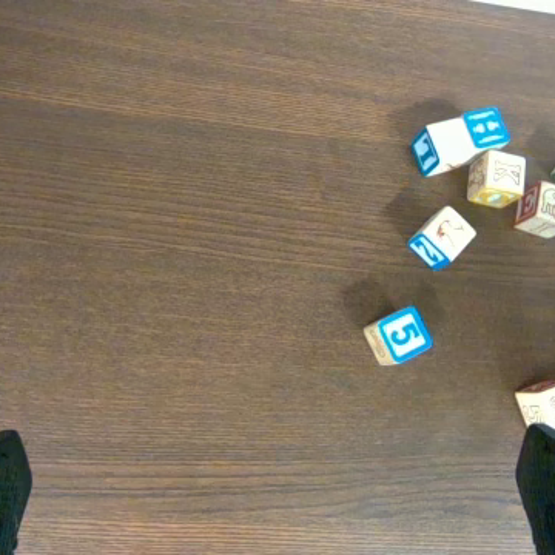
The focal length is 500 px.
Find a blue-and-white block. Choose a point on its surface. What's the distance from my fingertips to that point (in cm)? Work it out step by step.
Where the fingertips would meet: at (272, 455), depth ≈ 9.5 cm
Blue-and-white block: at (446, 233), depth ≈ 35.4 cm
Forward = object depth - fingertip depth = 35.4 - 9.5 = 25.9 cm
Right of the fingertips ≈ 12.0 cm
Down from the fingertips ≈ -6.6 cm
Straight-line distance = √(forward² + right² + down²) = √(25.9² + 12.0² + (-6.6)²) = 29.3 cm
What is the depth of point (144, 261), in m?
0.351
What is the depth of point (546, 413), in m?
0.337
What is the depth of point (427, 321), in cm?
37.0
